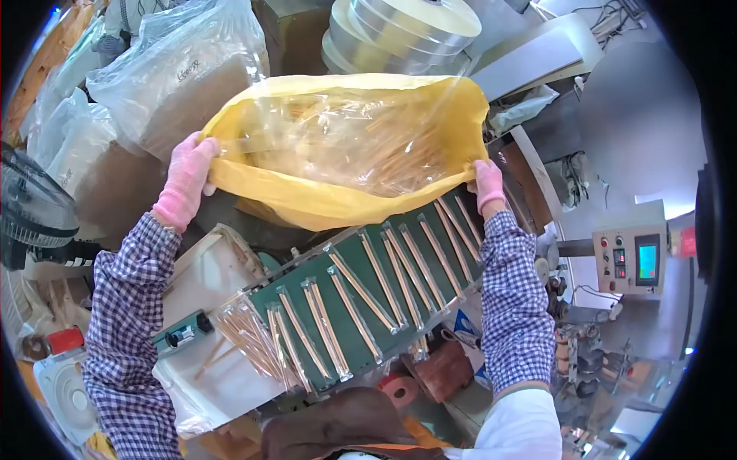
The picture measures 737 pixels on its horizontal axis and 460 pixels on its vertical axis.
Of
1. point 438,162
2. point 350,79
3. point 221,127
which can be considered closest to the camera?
point 221,127

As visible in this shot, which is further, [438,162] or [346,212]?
[438,162]

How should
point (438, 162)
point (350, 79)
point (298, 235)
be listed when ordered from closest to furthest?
1. point (350, 79)
2. point (438, 162)
3. point (298, 235)

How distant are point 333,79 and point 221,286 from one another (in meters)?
0.64

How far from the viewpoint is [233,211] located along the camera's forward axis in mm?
1095

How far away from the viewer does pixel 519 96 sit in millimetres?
1282

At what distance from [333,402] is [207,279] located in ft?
1.76

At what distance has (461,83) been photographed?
14.87 inches

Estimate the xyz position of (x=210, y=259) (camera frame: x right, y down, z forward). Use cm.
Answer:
(-42.9, 10.6, 61.8)

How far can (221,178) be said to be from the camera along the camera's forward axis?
26.3cm

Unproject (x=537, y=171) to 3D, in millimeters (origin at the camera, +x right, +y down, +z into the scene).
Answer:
(527, -152, 512)

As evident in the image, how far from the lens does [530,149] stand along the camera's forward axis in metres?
0.52

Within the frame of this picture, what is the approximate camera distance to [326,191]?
28.6 centimetres

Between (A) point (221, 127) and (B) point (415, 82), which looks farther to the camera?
(B) point (415, 82)

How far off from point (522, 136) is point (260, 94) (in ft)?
2.21

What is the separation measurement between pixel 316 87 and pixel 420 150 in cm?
26.3

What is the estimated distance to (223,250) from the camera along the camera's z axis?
630mm

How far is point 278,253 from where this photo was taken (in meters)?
1.03

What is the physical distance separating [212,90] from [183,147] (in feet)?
1.44

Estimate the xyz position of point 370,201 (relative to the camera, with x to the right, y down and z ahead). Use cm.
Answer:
(2.5, -3.2, 32.8)

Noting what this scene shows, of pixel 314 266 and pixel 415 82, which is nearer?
pixel 415 82

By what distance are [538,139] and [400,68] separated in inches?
48.51

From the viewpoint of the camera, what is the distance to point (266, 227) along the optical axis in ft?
3.86
